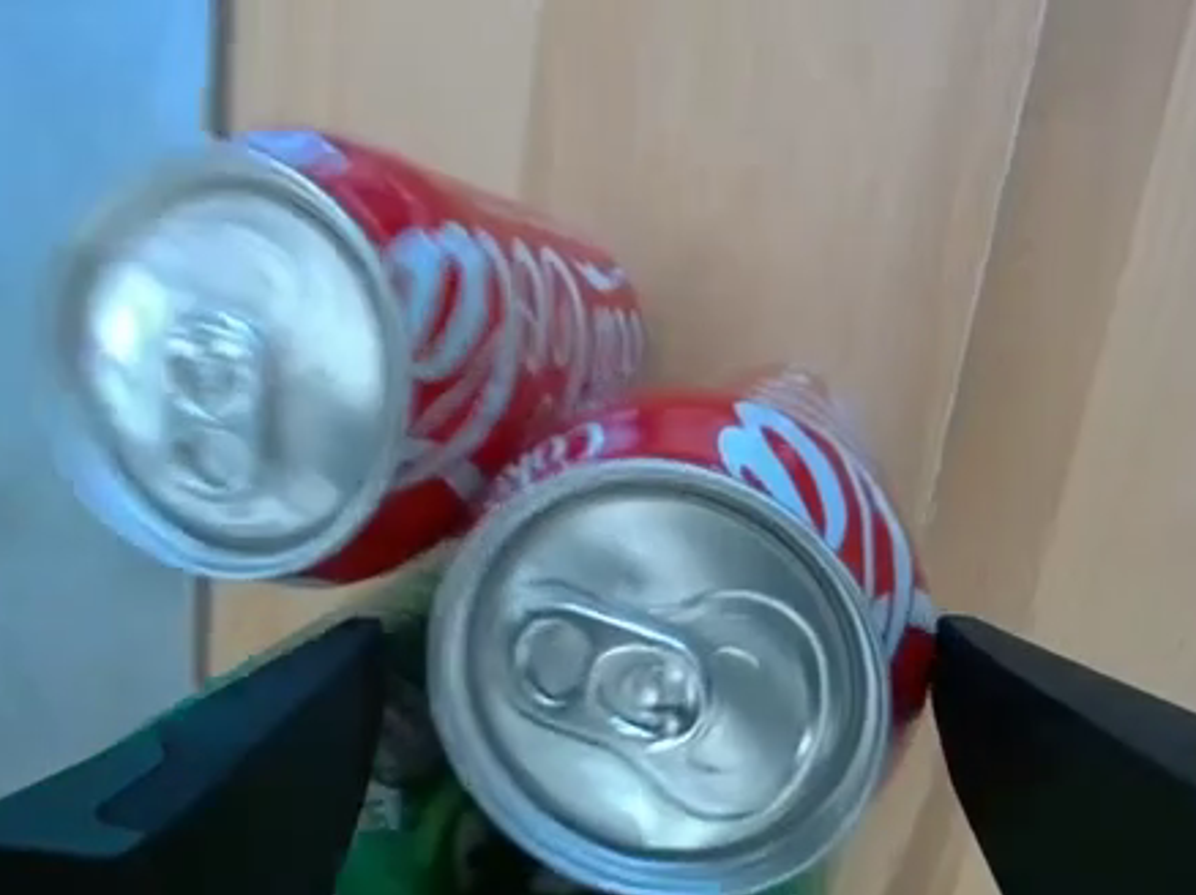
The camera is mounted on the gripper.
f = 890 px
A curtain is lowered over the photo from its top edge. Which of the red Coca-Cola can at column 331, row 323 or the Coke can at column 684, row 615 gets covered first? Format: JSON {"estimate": "the red Coca-Cola can"}
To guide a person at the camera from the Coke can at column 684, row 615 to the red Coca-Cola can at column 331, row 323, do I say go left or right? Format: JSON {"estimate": "left"}
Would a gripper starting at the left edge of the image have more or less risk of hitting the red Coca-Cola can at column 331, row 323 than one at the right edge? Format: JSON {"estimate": "more"}
